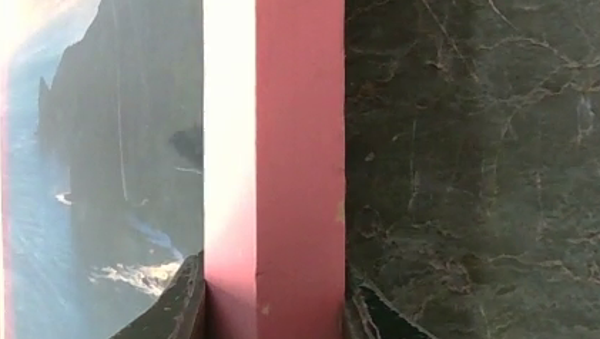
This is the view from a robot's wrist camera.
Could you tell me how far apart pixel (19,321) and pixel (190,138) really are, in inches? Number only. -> 8.0
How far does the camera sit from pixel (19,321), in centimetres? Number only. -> 37.1
